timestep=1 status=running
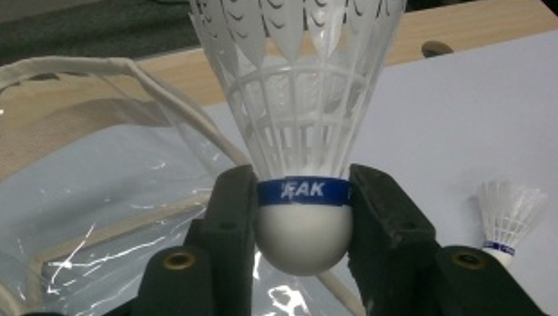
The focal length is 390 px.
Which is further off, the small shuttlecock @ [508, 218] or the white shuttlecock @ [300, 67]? The small shuttlecock
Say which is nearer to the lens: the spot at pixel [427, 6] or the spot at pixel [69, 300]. The spot at pixel [69, 300]
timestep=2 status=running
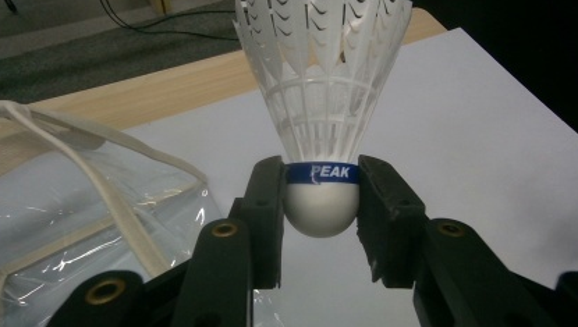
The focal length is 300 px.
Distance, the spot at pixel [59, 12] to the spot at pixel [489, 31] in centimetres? Approx. 167.8 cm
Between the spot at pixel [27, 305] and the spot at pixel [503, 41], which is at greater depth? The spot at pixel [503, 41]
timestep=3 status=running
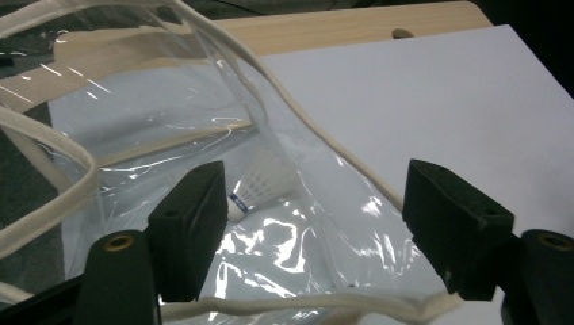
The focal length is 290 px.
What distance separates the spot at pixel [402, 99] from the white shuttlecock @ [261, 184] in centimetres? Approx. 27.3 cm
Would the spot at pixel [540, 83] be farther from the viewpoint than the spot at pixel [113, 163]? Yes
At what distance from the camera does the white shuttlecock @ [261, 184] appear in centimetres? Approx. 30.0 cm
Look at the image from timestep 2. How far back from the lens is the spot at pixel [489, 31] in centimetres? Approx. 84.3 cm
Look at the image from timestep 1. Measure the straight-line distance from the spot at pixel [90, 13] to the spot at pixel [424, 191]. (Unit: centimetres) Approx. 136.1 cm
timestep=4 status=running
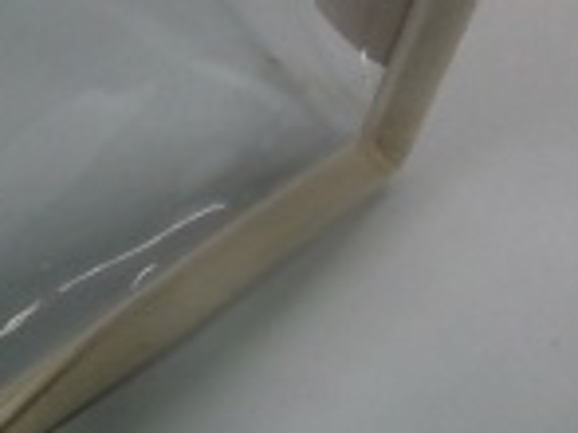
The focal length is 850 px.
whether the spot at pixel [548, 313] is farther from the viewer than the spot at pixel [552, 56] No
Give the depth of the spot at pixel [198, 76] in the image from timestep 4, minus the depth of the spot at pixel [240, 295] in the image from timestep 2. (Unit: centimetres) 12.5 cm
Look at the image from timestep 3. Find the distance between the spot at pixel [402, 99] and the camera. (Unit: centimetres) Approx. 44.2 cm
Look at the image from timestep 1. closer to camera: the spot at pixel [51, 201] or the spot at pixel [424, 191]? The spot at pixel [51, 201]
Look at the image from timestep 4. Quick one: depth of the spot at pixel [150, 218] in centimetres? Approx. 16.2 cm
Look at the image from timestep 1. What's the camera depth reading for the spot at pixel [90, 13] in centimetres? Approx. 135.2 cm
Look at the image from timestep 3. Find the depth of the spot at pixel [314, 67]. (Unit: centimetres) Approx. 43.1 cm
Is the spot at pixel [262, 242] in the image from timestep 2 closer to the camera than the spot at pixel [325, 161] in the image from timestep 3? Yes
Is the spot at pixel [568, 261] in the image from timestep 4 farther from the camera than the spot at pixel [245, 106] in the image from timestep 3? No
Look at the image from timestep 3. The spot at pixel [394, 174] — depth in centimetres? Approx. 38.2 cm
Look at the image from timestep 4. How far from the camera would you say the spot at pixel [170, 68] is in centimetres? Approx. 17.6 cm
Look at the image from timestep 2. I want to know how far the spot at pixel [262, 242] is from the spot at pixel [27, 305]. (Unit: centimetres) Approx. 31.9 cm
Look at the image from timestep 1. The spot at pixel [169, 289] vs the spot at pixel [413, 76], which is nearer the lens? The spot at pixel [169, 289]
